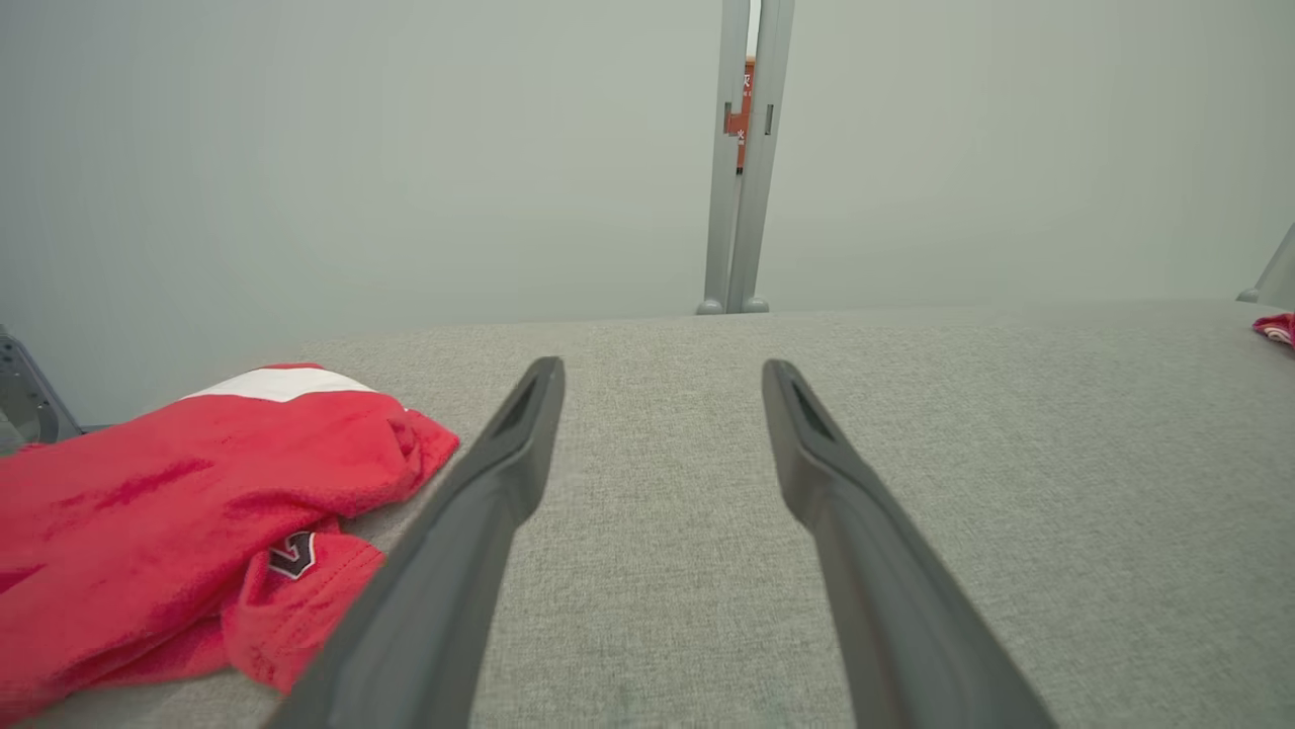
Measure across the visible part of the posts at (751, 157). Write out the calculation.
Real span ≈ 8.1 cm
Edge pixels: (713, 154), (774, 159)
Span in pixels = sqrt((774 - 713)^2 + (159 - 154)^2) = 61 px
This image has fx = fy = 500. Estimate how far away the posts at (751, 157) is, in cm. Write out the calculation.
Depth = focal length * real span / span in pixels = 500 * 8.1 / 61 = 66.4 cm
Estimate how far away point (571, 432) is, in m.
0.269
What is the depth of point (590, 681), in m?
0.165
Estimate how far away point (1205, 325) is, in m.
0.410
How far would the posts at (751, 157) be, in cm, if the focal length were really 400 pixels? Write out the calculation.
Depth = focal length * real span / span in pixels = 400 * 8.1 / 61 = 53.1 cm
